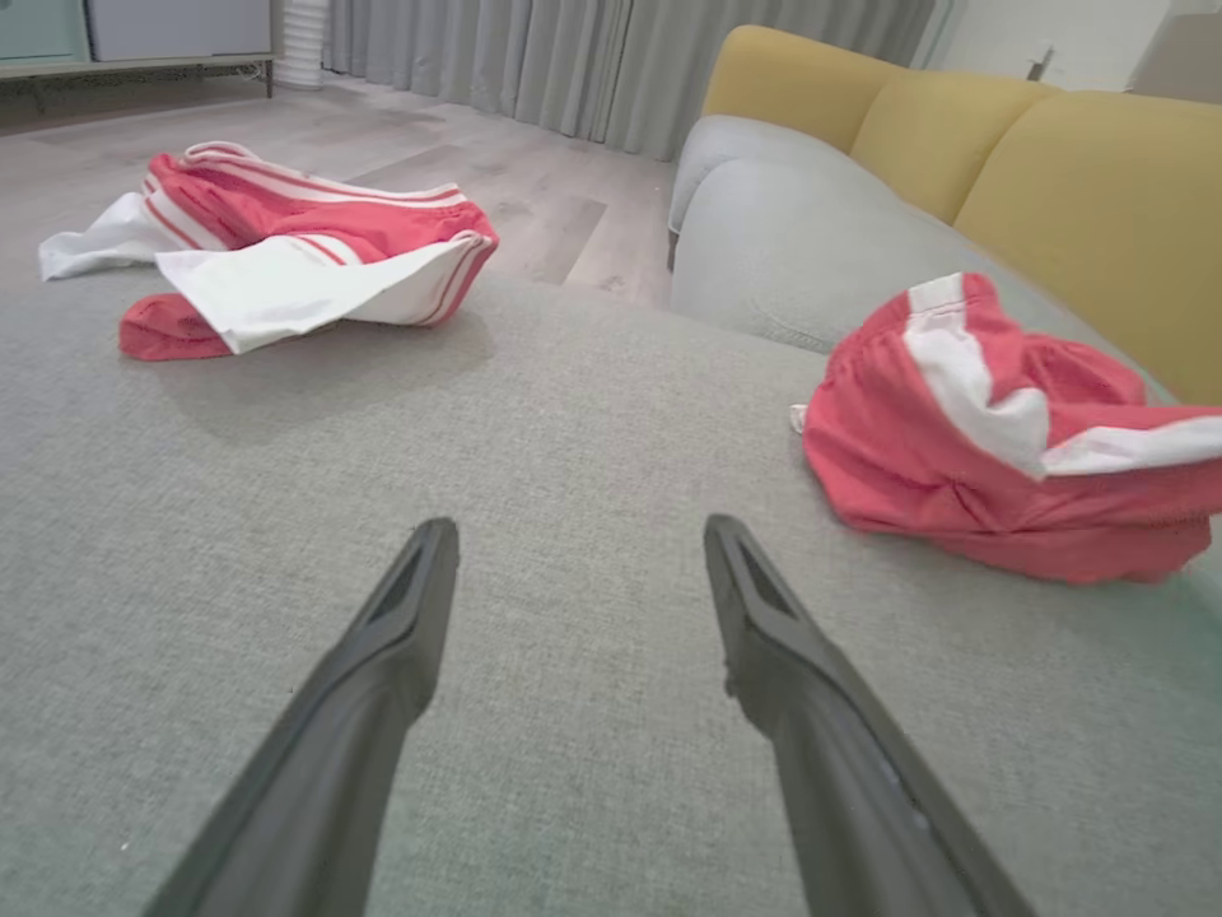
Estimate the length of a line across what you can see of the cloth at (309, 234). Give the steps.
True span ≈ 25.5 cm
Opposite edges: (42, 274), (480, 210)
Apparent span = √((480 - 42)² + (274 - 210)²) = 443 px
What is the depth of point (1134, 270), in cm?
88.3
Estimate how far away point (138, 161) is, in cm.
159.7
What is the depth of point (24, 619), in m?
0.17
